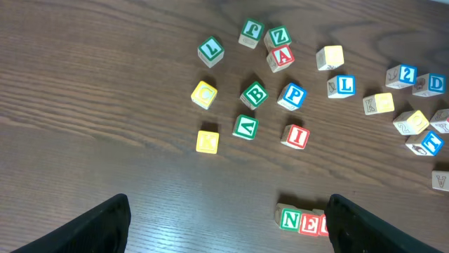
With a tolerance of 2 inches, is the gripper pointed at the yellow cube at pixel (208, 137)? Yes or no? No.
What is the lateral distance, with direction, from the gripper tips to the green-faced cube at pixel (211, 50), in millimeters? Left: 22 millimeters.
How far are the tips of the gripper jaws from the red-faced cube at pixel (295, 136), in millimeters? Roughly 271 millimeters.
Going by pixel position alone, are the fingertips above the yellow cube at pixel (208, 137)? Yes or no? No.
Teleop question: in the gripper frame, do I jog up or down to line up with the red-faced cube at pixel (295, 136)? Down.
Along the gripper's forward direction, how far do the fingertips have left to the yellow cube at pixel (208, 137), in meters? Roughly 0.220 meters.
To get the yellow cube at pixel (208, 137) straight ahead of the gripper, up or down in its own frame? Down.
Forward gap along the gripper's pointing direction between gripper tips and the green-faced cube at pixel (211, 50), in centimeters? Roughly 28.9 centimeters.
